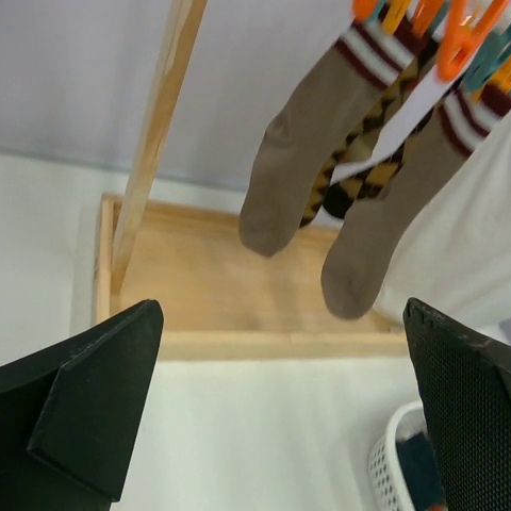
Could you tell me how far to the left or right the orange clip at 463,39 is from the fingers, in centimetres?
14.4 centimetres right.
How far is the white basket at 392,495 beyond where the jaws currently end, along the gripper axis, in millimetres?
Approximately 14 millimetres.
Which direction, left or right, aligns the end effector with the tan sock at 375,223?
Right.
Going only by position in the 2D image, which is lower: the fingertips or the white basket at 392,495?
The white basket at 392,495.
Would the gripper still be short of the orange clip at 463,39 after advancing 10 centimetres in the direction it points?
Yes.
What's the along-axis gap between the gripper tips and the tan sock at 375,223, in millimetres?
Approximately 239 millimetres.
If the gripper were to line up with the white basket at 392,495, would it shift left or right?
Right.
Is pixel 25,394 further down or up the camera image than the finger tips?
Down.
